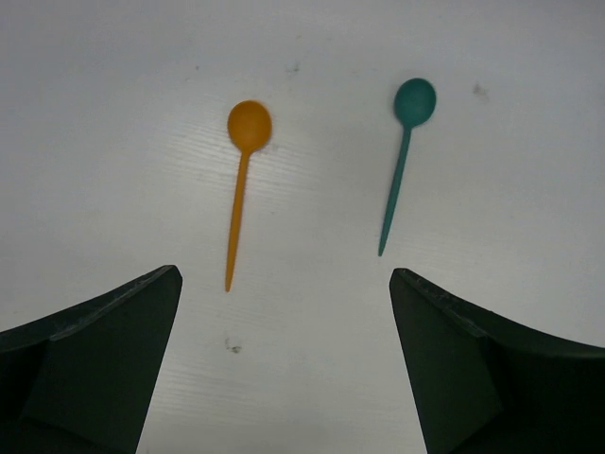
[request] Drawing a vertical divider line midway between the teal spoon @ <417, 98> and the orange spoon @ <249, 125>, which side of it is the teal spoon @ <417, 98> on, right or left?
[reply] right
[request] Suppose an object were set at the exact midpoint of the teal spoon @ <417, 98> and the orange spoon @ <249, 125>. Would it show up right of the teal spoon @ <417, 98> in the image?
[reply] no
